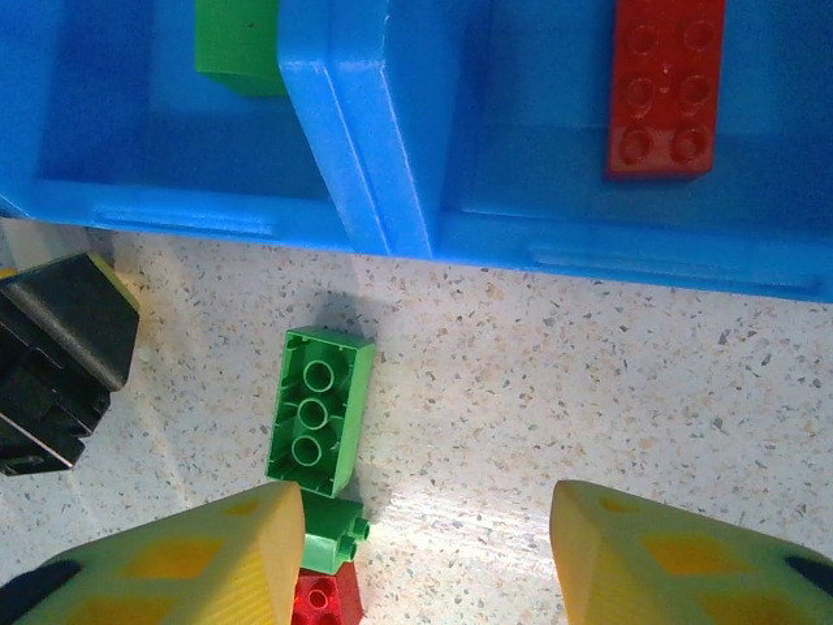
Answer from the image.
Should the gripper head left in the camera's view if it wants to get sideways closer to the long green lego at pixel (x=326, y=371)?
Answer: Yes.
Explaining to a person looking back at the camera: is the long green lego at pixel (x=326, y=371) on their right or left relative to the red lego at pixel (x=669, y=39)?
Answer: Right.
